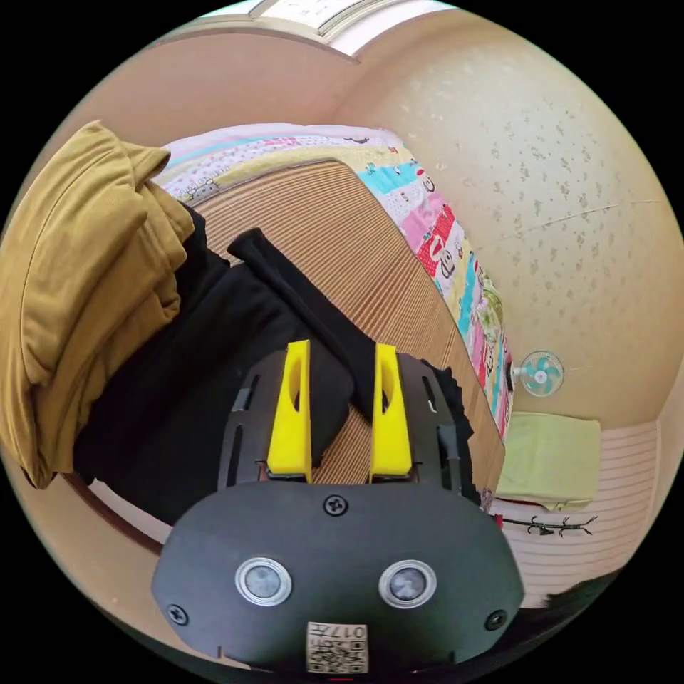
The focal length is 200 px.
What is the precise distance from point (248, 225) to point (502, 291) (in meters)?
1.576

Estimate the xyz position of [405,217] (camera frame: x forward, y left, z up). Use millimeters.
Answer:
(601, -212, 461)

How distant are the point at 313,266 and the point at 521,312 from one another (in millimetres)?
1604

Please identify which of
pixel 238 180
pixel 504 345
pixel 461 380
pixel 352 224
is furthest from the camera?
pixel 504 345

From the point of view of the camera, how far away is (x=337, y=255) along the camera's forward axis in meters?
0.399

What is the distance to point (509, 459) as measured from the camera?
1.511 m

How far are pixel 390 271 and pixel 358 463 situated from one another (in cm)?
46.7

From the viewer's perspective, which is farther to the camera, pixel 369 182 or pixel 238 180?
pixel 369 182

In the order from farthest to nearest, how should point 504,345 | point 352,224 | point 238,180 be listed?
point 504,345, point 352,224, point 238,180

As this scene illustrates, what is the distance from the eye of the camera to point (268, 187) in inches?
12.36

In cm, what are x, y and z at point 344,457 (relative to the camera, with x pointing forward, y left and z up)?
(35.1, 0.1, -20.7)

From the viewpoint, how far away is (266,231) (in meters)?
0.307

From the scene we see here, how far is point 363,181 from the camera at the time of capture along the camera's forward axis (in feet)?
1.634

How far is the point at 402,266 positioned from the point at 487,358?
839mm

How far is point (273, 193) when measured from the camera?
32.0 cm

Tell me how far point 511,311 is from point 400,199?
1246 millimetres

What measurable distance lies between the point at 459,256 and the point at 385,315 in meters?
0.765

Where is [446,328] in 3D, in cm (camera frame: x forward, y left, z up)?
(65.6, -36.0, 7.2)

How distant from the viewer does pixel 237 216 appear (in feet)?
0.906

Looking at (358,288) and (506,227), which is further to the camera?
(506,227)

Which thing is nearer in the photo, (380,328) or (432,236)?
(380,328)

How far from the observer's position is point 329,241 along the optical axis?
1.284ft

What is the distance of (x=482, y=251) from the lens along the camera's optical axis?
3.455 ft
